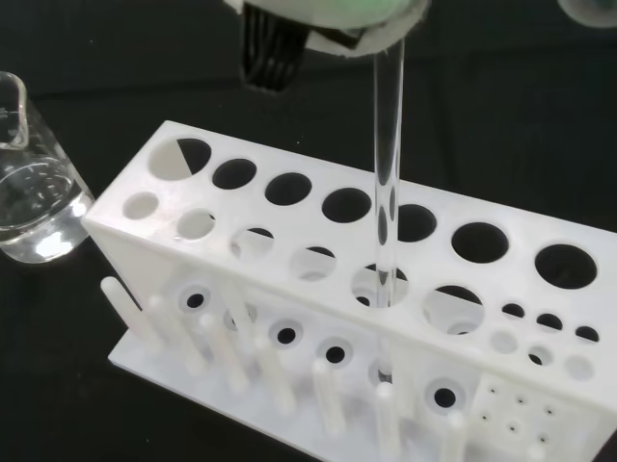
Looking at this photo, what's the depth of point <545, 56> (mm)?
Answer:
427 mm.
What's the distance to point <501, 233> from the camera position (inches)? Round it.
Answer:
9 in.
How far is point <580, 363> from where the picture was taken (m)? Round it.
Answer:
0.20 m.
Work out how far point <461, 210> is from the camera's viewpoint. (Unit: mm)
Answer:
240 mm.
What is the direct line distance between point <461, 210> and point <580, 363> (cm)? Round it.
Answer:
7 cm.
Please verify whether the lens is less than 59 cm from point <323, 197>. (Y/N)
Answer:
Y.
